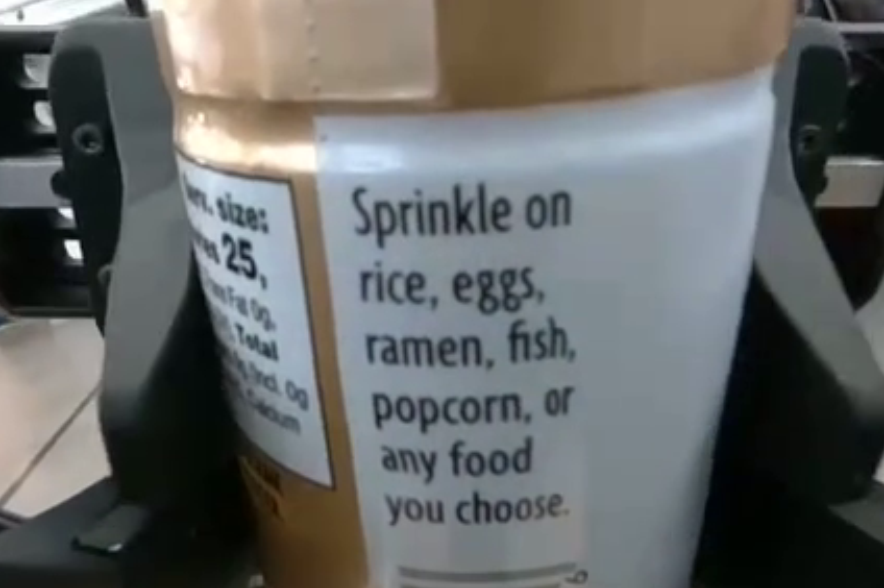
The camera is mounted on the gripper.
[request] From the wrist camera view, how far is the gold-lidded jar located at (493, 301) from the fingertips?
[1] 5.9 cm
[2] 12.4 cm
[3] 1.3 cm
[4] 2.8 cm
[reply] [1] 5.9 cm
